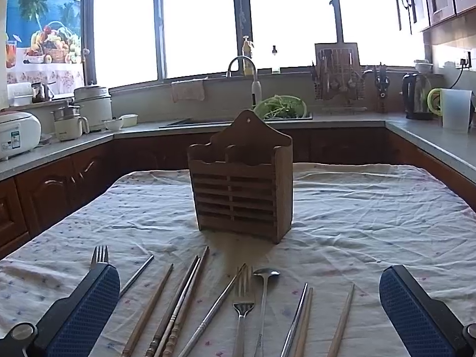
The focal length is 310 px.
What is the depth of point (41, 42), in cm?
172.6
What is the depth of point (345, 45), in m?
1.752
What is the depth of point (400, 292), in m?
0.087
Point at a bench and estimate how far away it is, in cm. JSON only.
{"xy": [419, 233], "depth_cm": 41.7}
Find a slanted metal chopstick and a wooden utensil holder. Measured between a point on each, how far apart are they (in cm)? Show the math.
Slanted metal chopstick: pixel (198, 333), depth ≈ 27.0 cm
Wooden utensil holder: pixel (240, 180), depth ≈ 44.7 cm
Offset across the image ≈ 15.0 cm
Depth offset = 44.7 - 27.0 = 17.7 cm
Distance = √(offset across the image² + depth offset²) = √(15.0² + 17.7²) = 23.2 cm
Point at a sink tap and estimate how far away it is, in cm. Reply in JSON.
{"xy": [256, 92], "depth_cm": 184.1}
